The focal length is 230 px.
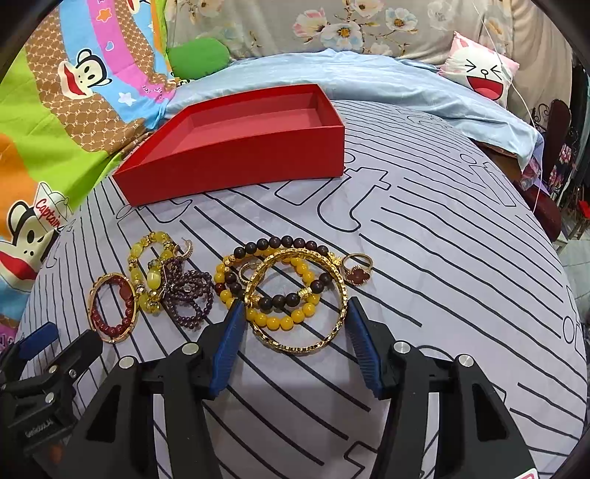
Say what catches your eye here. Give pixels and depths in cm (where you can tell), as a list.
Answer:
- gold bangle [299,300]
- grey striped sheet [443,258]: 13.8 cm

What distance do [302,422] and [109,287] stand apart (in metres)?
0.187

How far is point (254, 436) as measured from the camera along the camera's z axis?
84mm

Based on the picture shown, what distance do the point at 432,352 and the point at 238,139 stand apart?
0.202m

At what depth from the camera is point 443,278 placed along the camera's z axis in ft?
0.422

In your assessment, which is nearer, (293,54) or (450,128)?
(450,128)

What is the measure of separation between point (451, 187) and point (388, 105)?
0.942 feet

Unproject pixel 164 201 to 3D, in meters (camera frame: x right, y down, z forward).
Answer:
(-0.141, -0.049, 0.212)

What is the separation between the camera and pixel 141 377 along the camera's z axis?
0.057 m

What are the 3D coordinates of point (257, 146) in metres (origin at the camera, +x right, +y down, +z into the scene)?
(-0.032, -0.083, 0.173)

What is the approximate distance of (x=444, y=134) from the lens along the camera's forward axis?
0.272 metres

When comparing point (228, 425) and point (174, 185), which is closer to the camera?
point (228, 425)

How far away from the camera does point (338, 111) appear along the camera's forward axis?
0.335 meters

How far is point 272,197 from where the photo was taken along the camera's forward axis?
19.4cm

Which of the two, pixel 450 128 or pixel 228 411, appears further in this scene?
pixel 450 128

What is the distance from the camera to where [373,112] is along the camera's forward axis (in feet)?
1.068

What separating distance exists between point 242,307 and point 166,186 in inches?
6.44

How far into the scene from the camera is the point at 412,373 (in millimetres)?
59
